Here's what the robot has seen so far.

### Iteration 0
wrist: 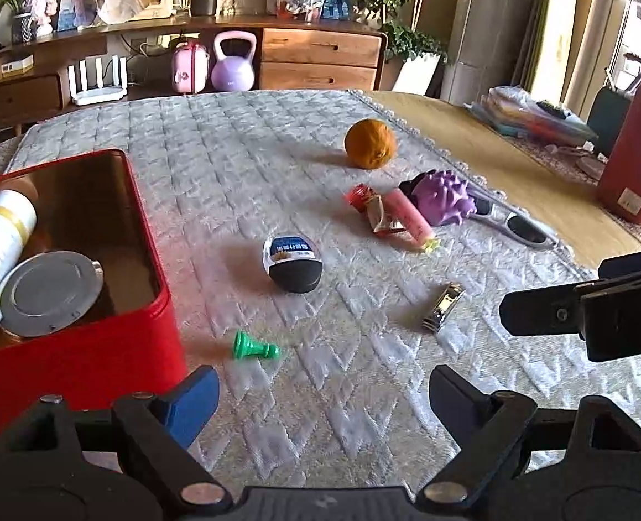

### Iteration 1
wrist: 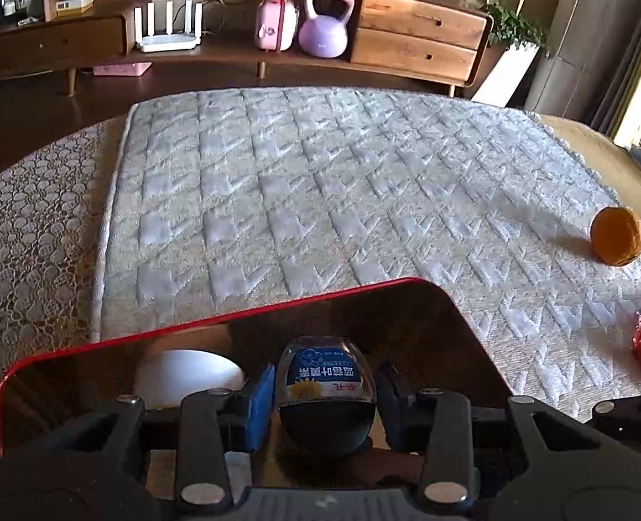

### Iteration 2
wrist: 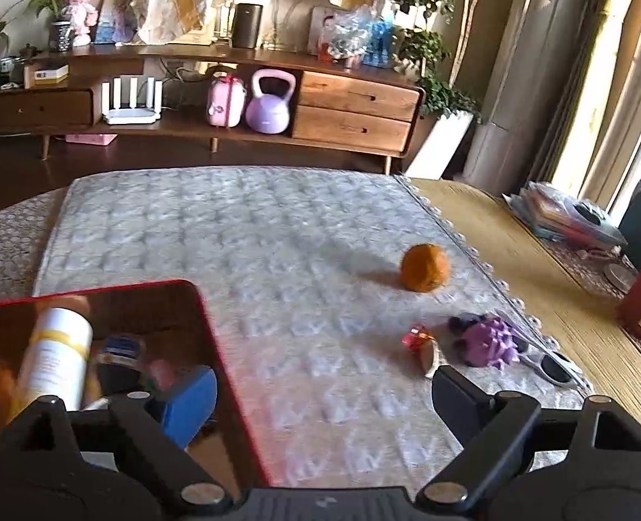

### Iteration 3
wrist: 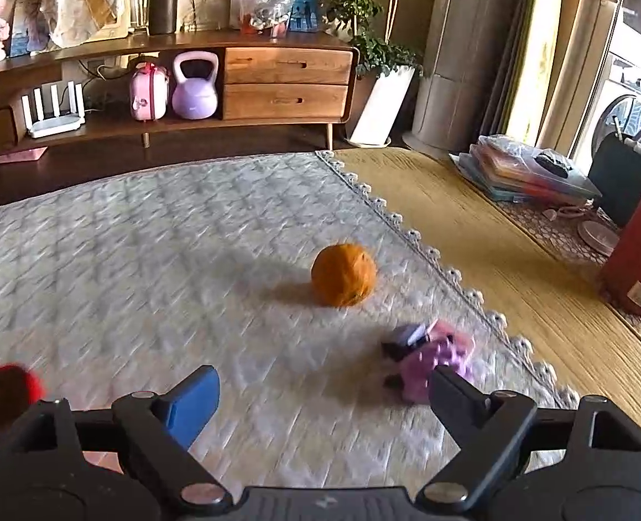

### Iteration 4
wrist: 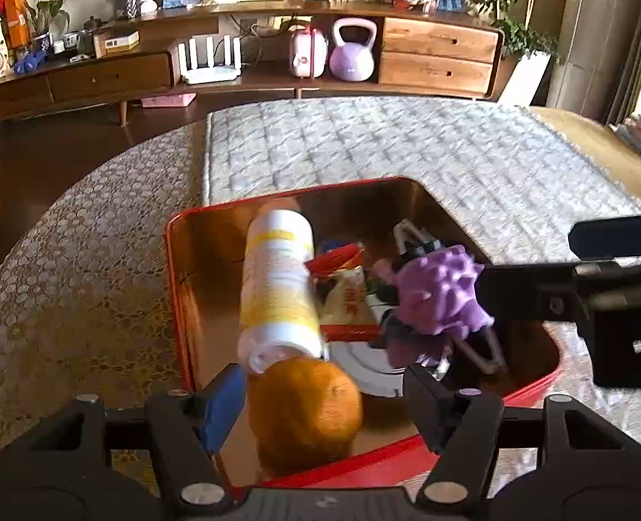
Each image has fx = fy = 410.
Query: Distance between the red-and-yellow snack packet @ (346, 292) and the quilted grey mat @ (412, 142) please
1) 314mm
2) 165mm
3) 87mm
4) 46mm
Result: 1) 314mm
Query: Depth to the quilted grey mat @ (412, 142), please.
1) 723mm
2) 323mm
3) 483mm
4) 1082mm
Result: 3) 483mm
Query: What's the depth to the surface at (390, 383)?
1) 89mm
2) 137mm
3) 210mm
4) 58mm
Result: 3) 210mm
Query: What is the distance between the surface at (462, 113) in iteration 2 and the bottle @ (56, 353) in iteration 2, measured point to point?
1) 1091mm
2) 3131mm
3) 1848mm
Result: 3) 1848mm
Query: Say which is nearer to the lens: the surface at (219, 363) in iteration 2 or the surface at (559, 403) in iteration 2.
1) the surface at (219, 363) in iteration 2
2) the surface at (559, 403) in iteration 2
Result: 1) the surface at (219, 363) in iteration 2
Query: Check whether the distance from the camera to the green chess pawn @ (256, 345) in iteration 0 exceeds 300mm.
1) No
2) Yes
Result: 1) No
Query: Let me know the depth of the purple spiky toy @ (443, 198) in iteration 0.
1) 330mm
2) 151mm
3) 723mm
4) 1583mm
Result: 1) 330mm
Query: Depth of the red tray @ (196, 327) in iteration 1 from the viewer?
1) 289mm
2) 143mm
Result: 2) 143mm
